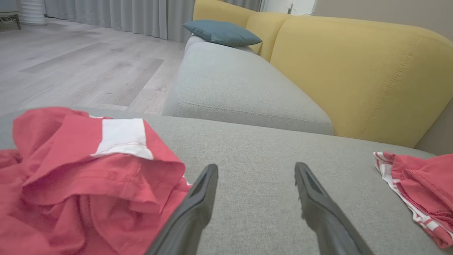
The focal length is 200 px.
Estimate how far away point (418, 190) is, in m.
0.283
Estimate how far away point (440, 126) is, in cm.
67.3
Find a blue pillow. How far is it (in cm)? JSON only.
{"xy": [220, 32], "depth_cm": 141.8}
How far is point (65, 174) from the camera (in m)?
0.135
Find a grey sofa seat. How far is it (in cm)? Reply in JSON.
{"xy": [229, 88], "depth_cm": 60.7}
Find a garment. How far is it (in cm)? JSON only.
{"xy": [94, 187], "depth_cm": 12.7}
